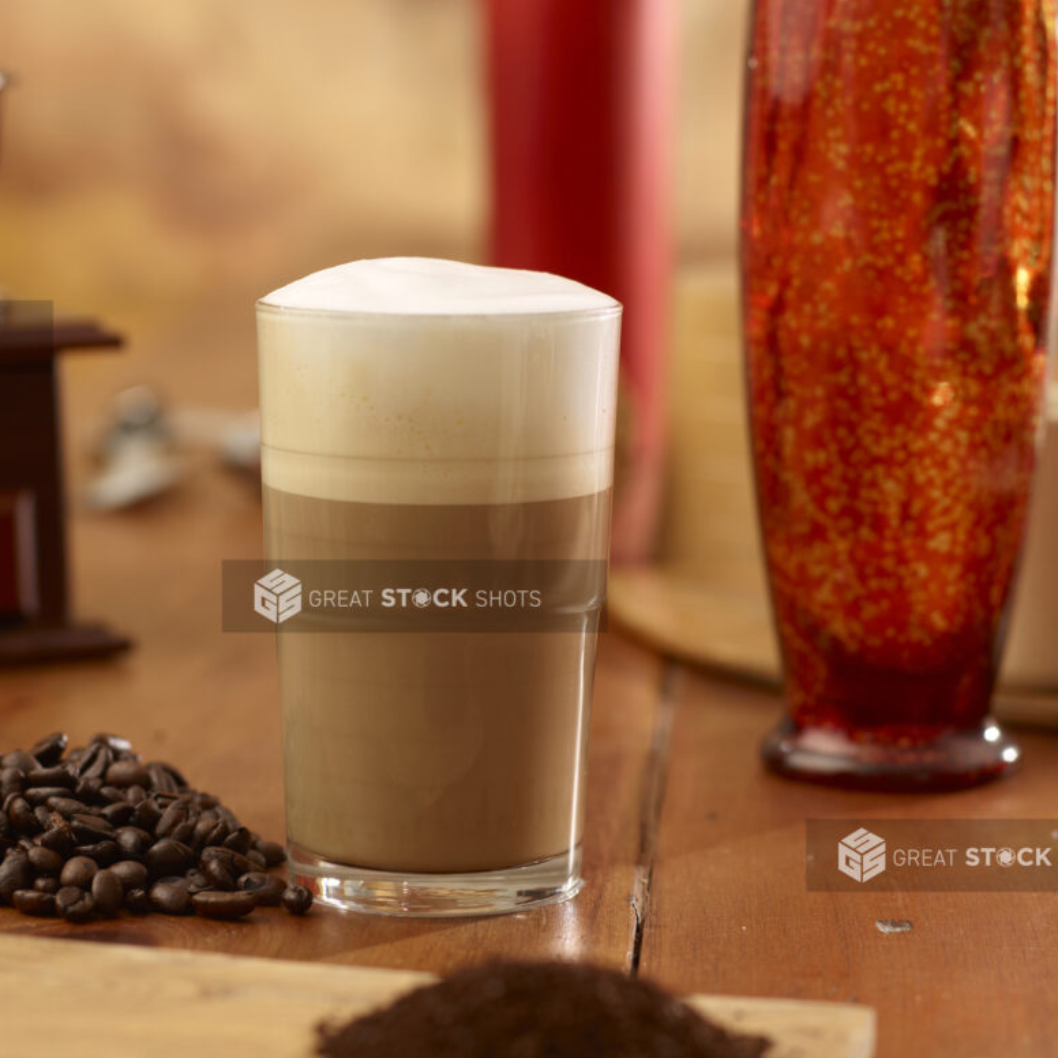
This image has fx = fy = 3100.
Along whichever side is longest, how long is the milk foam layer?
0.078 meters
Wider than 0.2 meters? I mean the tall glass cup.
no
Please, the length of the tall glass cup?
0.148 meters
